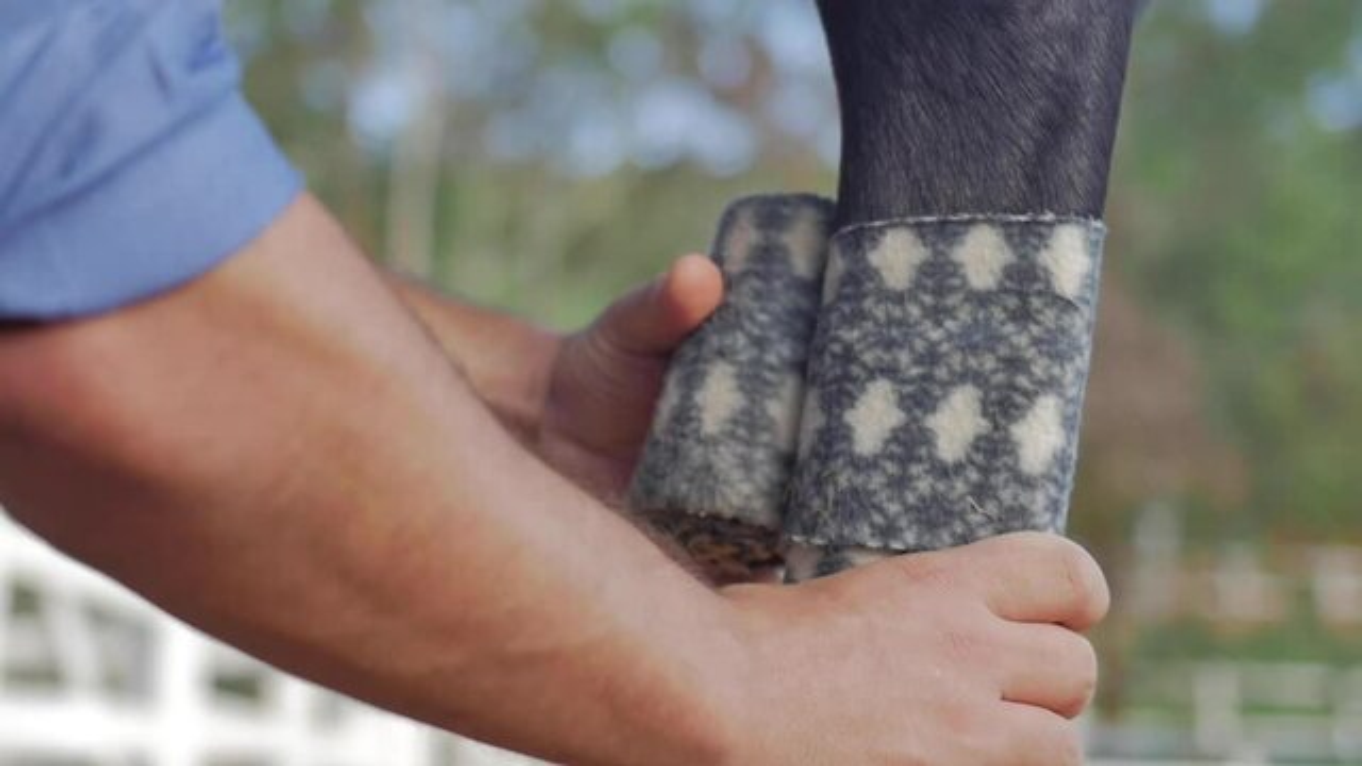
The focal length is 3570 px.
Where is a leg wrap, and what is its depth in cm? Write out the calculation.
Pixel: (741, 392)
Edges: (699, 558), (788, 196)
Apparent size = √((788 - 699)² + (558 - 196)²) = 373 px
True size ≈ 12.0 cm
Depth = focal length × true size / apparent size = 3570 × 12.0 / 373 = 114.9 cm
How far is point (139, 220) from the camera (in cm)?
88.0
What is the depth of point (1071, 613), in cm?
107.9
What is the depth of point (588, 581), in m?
0.96
